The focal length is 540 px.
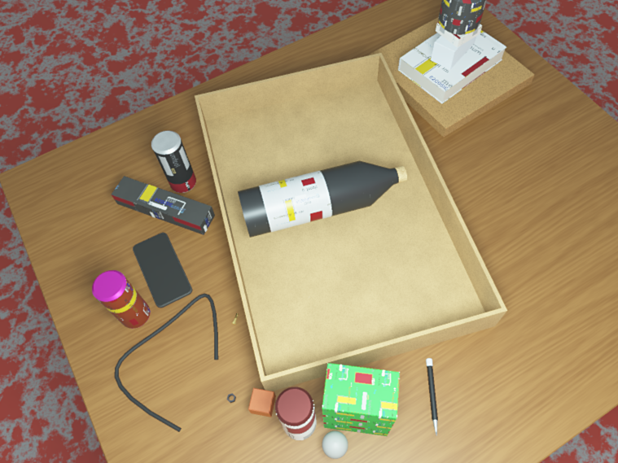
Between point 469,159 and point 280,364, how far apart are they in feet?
1.819

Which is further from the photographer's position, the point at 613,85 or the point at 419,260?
the point at 613,85

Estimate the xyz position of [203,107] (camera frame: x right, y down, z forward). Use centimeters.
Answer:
(-21.8, -25.7, 112.7)

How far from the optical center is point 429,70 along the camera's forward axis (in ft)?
3.687

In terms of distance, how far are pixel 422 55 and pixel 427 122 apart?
0.143 m

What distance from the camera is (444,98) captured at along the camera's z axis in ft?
3.676

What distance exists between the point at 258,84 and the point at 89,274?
1.636 ft

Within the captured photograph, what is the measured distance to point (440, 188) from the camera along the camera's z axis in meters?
0.983

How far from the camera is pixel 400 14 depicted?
51.35 inches

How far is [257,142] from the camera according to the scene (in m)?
1.127

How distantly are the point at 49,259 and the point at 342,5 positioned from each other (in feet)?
6.215

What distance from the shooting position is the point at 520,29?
7.611 feet

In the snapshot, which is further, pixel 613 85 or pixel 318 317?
pixel 613 85

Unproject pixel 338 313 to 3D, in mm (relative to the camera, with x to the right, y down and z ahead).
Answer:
(51, 143, 937)

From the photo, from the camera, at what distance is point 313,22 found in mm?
2392

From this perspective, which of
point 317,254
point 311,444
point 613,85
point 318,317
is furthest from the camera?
point 613,85

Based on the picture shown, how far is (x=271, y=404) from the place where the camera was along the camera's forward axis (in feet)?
2.758
